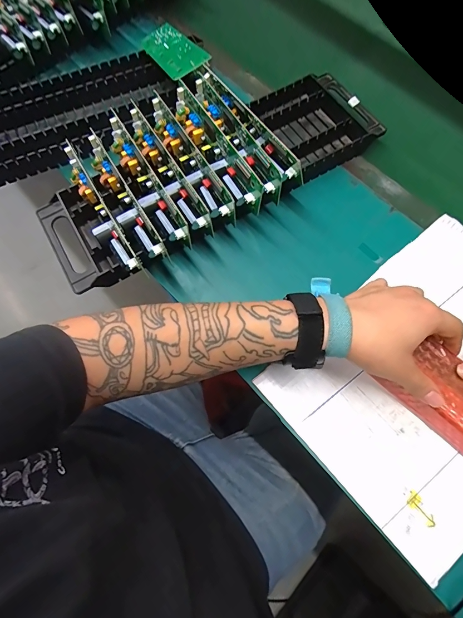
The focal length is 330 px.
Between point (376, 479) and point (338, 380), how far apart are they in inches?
3.99

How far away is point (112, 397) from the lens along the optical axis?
0.935ft

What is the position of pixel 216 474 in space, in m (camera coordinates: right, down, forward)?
(-0.022, 0.234, 0.463)

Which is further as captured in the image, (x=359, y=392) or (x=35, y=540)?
(x=359, y=392)

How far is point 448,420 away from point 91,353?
32.9cm

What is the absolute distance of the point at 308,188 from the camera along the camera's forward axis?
0.458 metres

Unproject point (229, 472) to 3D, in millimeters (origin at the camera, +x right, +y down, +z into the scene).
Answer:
(-3, 233, 466)

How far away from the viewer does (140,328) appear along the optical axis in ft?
0.883

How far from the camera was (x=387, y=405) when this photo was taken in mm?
350

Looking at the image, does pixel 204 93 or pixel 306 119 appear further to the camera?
pixel 306 119

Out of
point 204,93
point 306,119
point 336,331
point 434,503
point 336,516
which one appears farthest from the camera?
point 336,516

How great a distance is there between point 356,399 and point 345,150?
33.4 cm

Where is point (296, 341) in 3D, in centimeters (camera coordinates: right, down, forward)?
(5.4, 2.7, 27.4)

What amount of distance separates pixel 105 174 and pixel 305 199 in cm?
26.5

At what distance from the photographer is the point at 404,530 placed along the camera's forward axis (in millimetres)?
312

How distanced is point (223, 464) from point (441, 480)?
27.2cm

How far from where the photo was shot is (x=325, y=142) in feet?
1.535

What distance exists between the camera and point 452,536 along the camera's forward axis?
307mm

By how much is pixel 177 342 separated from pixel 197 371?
0.115 feet

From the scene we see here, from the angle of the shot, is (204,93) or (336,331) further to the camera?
(204,93)

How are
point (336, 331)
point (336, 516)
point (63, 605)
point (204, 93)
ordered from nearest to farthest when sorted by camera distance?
point (63, 605)
point (336, 331)
point (204, 93)
point (336, 516)

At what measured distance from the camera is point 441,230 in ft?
1.373

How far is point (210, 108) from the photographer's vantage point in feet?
1.398
